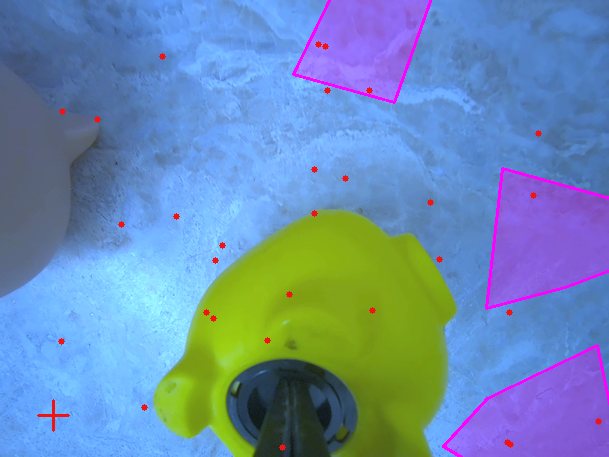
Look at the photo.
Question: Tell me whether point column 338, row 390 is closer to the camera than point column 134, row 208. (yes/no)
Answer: Yes.

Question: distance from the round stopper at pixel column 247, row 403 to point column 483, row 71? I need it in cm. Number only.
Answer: 22.3

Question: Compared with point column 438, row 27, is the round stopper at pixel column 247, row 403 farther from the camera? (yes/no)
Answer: No.

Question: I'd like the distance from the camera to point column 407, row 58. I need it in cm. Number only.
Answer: 17.3

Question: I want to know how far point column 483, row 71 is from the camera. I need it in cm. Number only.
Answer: 17.8

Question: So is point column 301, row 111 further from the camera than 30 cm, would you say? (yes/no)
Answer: No.

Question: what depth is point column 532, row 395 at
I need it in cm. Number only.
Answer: 20.9

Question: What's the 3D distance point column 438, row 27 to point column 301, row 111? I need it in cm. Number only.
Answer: 9.8

